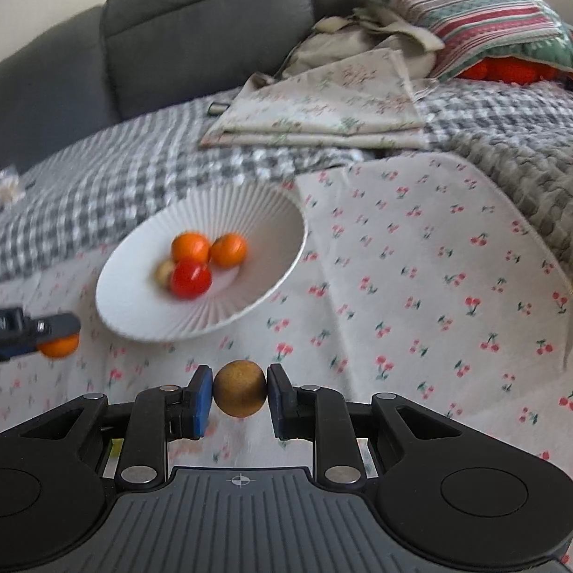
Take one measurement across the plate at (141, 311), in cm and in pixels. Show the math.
True span ≈ 20.9 cm
Opposite edges: (106, 325), (296, 201)
Span in pixels = sqrt((296 - 106)^2 + (325 - 201)^2) = 227 px
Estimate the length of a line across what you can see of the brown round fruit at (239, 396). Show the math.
True span ≈ 2.2 cm
Opposite edges: (239, 360), (239, 417)
Span in pixels = 417 - 360 = 57 px
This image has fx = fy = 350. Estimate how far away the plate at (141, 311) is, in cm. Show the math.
Distance = focal length * true span / span in pixels = 350 * 20.9 / 227 = 32.2 cm
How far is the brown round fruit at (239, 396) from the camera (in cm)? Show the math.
Distance = focal length * true span / span in pixels = 350 * 2.2 / 57 = 13.5 cm
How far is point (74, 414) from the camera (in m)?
0.081
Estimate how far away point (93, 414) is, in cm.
7.9
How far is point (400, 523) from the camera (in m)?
0.042
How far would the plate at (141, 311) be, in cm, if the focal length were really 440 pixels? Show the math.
Distance = focal length * true span / span in pixels = 440 * 20.9 / 227 = 40.5 cm
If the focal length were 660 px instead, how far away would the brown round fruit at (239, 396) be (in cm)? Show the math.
Distance = focal length * true span / span in pixels = 660 * 2.2 / 57 = 25.5 cm
